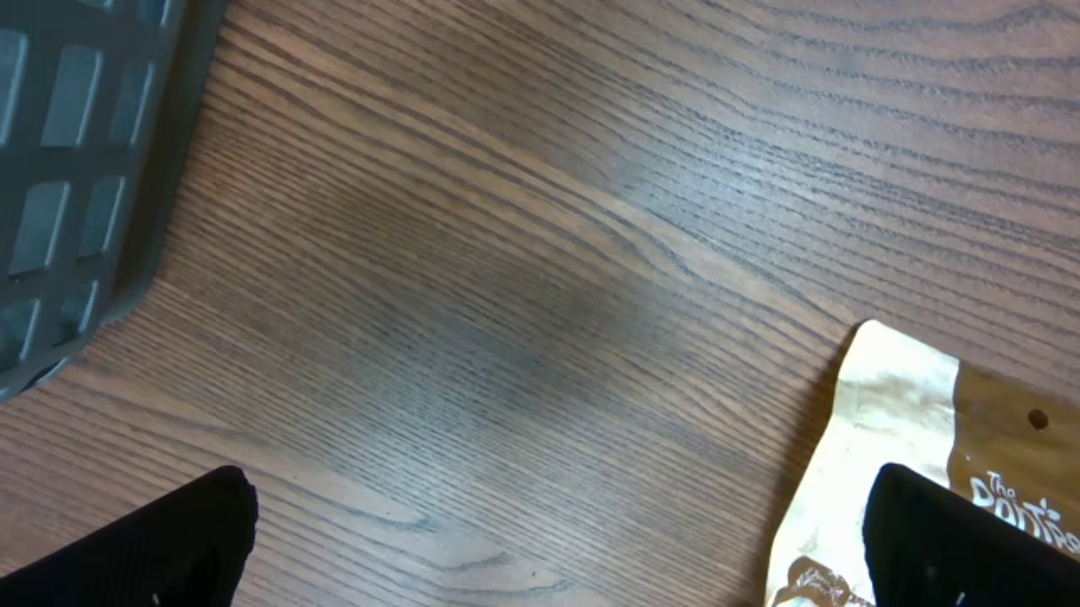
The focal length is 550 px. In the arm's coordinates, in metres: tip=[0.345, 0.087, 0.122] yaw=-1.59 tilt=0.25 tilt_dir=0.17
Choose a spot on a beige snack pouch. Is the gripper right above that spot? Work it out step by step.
Beige snack pouch: at (932, 415)
Spot straight below the gripper: (556, 321)
Offset right in the picture ≈ 0.156 m
Offset up in the picture ≈ -0.037 m
Picture right, in the arm's axes = (cos(yaw), sin(yaw)) = (cos(-1.59), sin(-1.59)) = (-0.019, -1.000)
Picture up, in the arm's axes = (-sin(yaw), cos(yaw)) = (1.000, -0.019)
Move = offset right × picture right + offset up × picture up = 0.156 × (-0.019, -1.000) + (-0.037) × (1.000, -0.019) = (-0.040, -0.155) m
New position = tip + move = (0.345, 0.087) + (-0.040, -0.155) = (0.305, -0.068) m
Distance to move = √((-0.040)² + (-0.155)²) = 0.160 m
Lined up (within 0.02 m)? 0.160 ≥ 0.02, so no
